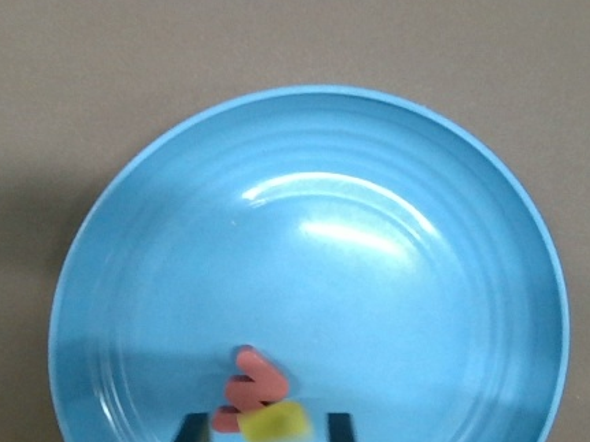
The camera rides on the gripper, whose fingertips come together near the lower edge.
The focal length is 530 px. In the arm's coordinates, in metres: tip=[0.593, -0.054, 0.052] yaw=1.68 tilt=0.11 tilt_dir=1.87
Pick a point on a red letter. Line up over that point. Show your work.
Red letter: pixel (248, 392)
Where the gripper would land: (261, 385)
Error right in the picture ≈ -0.005 m
Error up in the picture ≈ -0.002 m
Picture right, in the arm's axes = (cos(yaw), sin(yaw)) = (cos(1.68), sin(1.68)) = (-0.109, 0.994)
Picture up, in the arm's axes = (-sin(yaw), cos(yaw)) = (-0.994, -0.109)
Move = error right × picture right + error up × picture up = -0.005 × (-0.109, 0.994) + (-0.002) × (-0.994, -0.109) = (0.003, -0.005) m
Target = tip + move = (0.593, -0.054) + (0.003, -0.005) = (0.596, -0.059) m
Length of the move = √(0.003² + (-0.005)²) = 0.006 m
Lined up before moving (within 0.02 m)? 0.006 < 0.02, so yes
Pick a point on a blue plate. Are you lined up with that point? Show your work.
Blue plate: pixel (409, 259)
Where the gripper would land: (261, 385)
Error right in the picture ≈ 0.062 m
Error up in the picture ≈ 0.048 m
Picture right, in the arm's axes = (cos(yaw), sin(yaw)) = (cos(1.68), sin(1.68)) = (-0.109, 0.994)
Picture up, in the arm's axes = (-sin(yaw), cos(yaw)) = (-0.994, -0.109)
Move = error right × picture right + error up × picture up = 0.062 × (-0.109, 0.994) + 0.048 × (-0.994, -0.109) = (-0.054, 0.056) m
Target = tip + move = (0.593, -0.054) + (-0.054, 0.056) = (0.539, 0.002) m
Length of the move = √((-0.054)² + 0.056²) = 0.078 m
Lined up (within 0.02 m)? 0.078 ≥ 0.02, so no
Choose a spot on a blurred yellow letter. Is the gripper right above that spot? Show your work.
Blurred yellow letter: pixel (275, 426)
Where the gripper would land: (261, 385)
Error right in the picture ≈ 0.005 m
Error up in the picture ≈ -0.017 m
Picture right, in the arm's axes = (cos(yaw), sin(yaw)) = (cos(1.68), sin(1.68)) = (-0.109, 0.994)
Picture up, in the arm's axes = (-sin(yaw), cos(yaw)) = (-0.994, -0.109)
Move = error right × picture right + error up × picture up = 0.005 × (-0.109, 0.994) + (-0.017) × (-0.994, -0.109) = (0.016, 0.007) m
Target = tip + move = (0.593, -0.054) + (0.016, 0.007) = (0.609, -0.047) m
Length of the move = √(0.016² + 0.007²) = 0.017 m
Lined up (within 0.02 m)? 0.017 < 0.02, so yes
